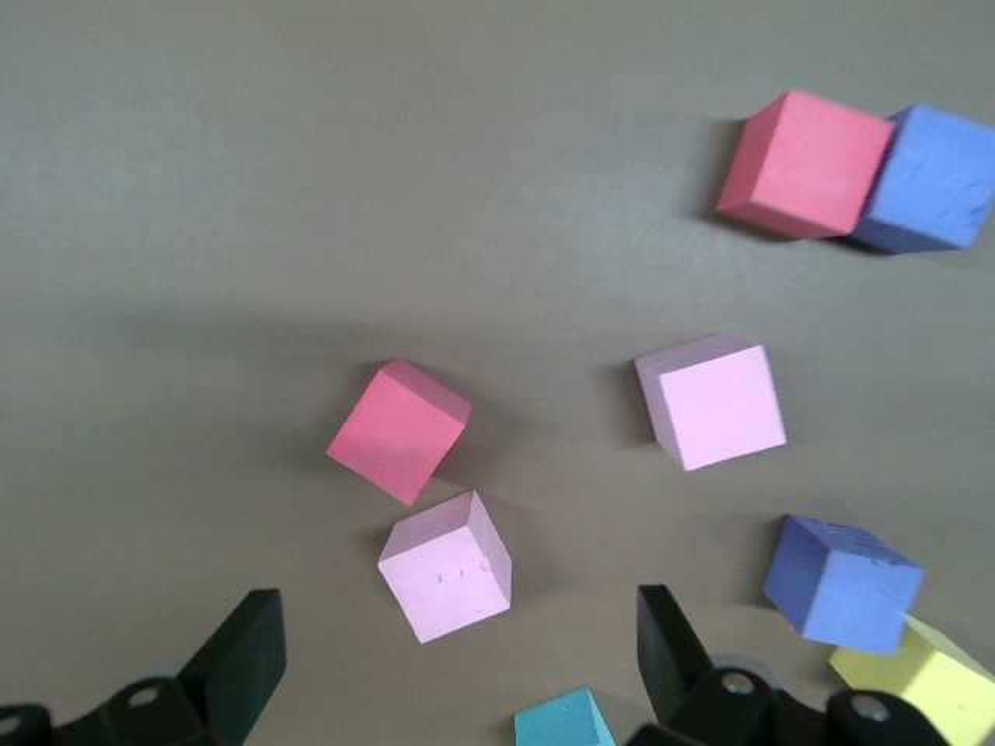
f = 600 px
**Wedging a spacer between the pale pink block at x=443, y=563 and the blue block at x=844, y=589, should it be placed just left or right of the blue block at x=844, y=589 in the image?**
left

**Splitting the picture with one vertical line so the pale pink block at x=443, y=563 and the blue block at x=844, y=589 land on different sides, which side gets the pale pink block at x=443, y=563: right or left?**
left

